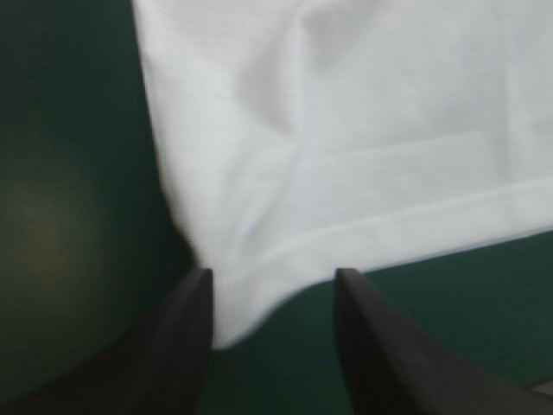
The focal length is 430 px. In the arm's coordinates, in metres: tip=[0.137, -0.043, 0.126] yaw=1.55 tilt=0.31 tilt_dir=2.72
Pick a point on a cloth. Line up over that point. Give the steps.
Cloth: pixel (364, 134)
Where the gripper would land: (260, 253)
Offset right in the picture ≈ 0.044 m
Offset up in the picture ≈ 0.047 m
Picture right, in the arm's axes = (cos(yaw), sin(yaw)) = (cos(1.55), sin(1.55)) = (0.021, 1.000)
Picture up, in the arm's axes = (-sin(yaw), cos(yaw)) = (-1.000, 0.021)
Move = offset right × picture right + offset up × picture up = 0.044 × (0.021, 1.000) + 0.047 × (-1.000, 0.021) = (-0.046, 0.045) m
New position = tip + move = (0.137, -0.043) + (-0.046, 0.045) = (0.091, 0.002) m
Length of the move = √((-0.046)² + 0.045²) = 0.064 m
Lined up already (within 0.02 m)? 0.064 ≥ 0.02, so no
